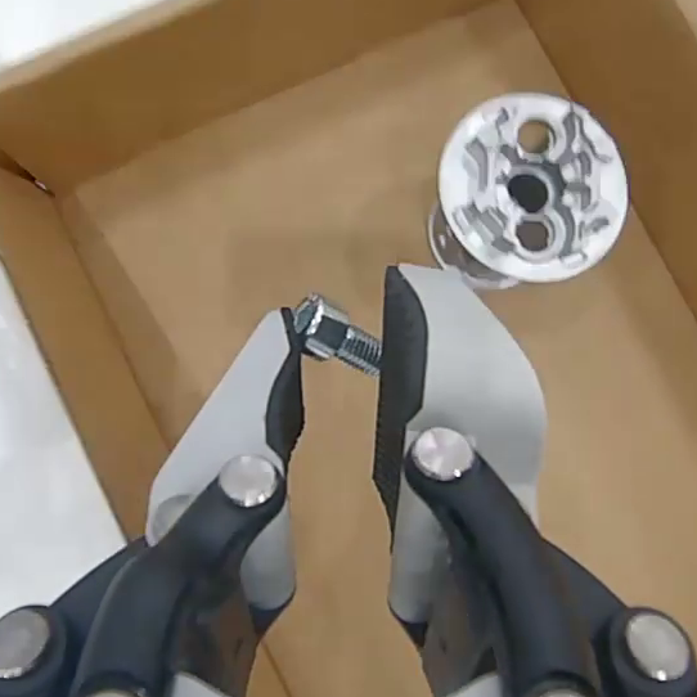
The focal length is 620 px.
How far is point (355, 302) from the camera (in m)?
0.23
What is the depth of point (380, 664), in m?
0.22
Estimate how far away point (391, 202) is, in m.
0.24
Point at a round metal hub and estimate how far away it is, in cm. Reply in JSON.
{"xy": [530, 180], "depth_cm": 18.4}
